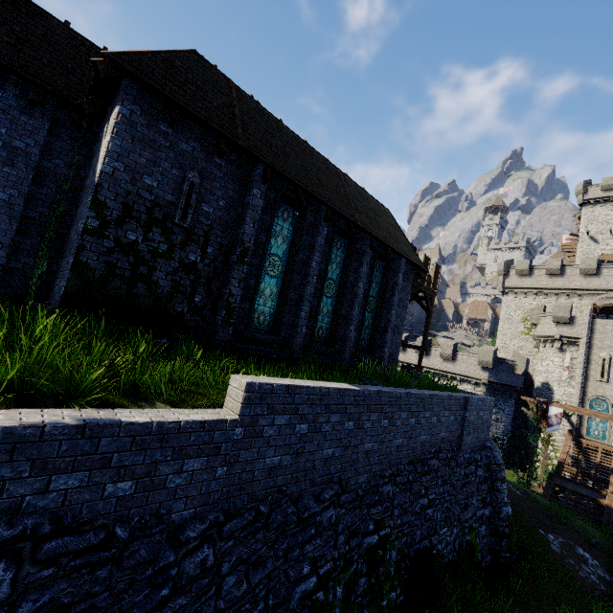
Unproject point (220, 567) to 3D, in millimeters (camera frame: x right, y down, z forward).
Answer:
(-1314, 4002, 4699)

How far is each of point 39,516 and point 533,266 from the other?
4631 centimetres

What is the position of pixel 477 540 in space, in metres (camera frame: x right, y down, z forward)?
(6.38, 8.73, 11.43)

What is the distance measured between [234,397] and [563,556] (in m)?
18.0

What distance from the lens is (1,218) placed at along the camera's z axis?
813 centimetres

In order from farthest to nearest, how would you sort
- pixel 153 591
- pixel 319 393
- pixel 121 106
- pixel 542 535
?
1. pixel 542 535
2. pixel 121 106
3. pixel 319 393
4. pixel 153 591

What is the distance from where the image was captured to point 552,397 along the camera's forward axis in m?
31.2

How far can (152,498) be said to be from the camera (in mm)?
4121

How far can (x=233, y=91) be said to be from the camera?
10.5 m

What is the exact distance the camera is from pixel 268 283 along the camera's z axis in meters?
10.8

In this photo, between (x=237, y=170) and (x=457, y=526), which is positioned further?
(x=457, y=526)

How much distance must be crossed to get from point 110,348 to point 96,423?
1.92 meters

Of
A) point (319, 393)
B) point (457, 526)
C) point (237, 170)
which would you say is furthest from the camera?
point (457, 526)

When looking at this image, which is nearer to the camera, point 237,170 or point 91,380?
point 91,380

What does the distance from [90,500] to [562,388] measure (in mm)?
39530

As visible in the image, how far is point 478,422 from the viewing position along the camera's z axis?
12.7m

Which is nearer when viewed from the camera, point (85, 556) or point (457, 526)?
point (85, 556)

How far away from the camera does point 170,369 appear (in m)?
5.80

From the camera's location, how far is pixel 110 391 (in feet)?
15.9

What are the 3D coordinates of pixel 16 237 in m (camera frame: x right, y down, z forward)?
(-8.04, -1.93, 8.51)

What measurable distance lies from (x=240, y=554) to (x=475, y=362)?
111 ft

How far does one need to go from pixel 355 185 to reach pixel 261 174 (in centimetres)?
743

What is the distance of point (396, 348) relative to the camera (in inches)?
660
